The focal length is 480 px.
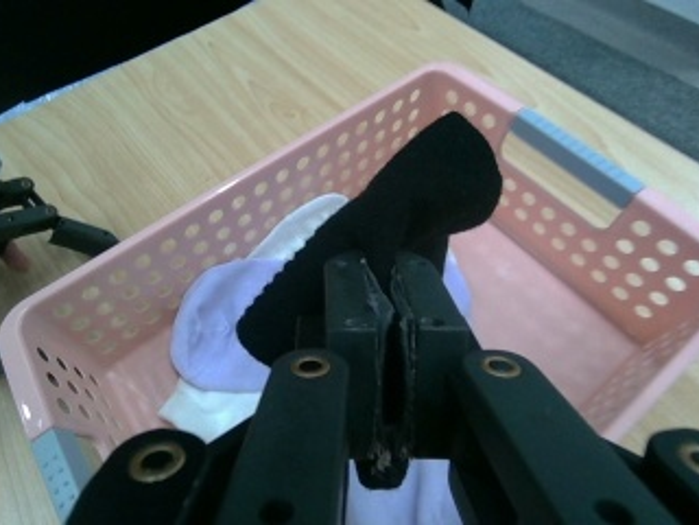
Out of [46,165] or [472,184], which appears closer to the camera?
[472,184]

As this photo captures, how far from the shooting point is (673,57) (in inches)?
53.92

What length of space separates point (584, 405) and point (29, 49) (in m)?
1.126

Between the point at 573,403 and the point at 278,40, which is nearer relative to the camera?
the point at 573,403

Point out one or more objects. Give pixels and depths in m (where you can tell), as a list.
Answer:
- black sock [405, 219]
- lavender sock [210, 329]: 0.285 m

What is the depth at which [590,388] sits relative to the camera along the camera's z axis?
0.903ft

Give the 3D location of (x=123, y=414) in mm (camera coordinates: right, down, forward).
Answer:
(-130, 87, 268)

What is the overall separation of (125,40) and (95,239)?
2.884 ft

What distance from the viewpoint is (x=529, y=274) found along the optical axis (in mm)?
314

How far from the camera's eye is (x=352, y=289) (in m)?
0.090

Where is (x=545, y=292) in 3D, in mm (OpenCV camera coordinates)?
(125, 19, 307)

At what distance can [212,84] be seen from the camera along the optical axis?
0.424m

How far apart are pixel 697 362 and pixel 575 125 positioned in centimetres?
19.9

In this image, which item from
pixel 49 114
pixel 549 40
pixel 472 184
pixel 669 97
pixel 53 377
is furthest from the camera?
pixel 549 40

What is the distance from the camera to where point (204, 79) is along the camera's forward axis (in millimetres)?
427

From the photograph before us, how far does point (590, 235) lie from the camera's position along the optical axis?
0.278 m

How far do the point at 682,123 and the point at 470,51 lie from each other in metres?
1.107

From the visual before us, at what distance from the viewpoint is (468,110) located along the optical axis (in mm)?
302
